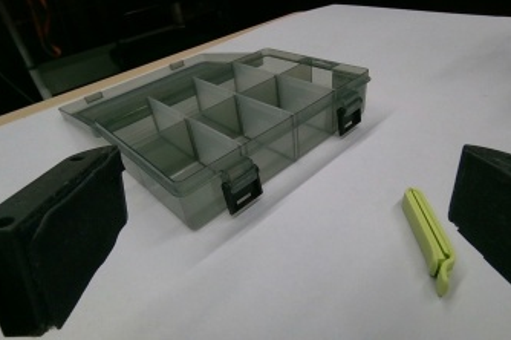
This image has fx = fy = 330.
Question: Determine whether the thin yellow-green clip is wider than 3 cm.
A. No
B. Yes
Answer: A

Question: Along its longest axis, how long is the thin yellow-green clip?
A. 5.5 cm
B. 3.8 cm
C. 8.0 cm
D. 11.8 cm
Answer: A

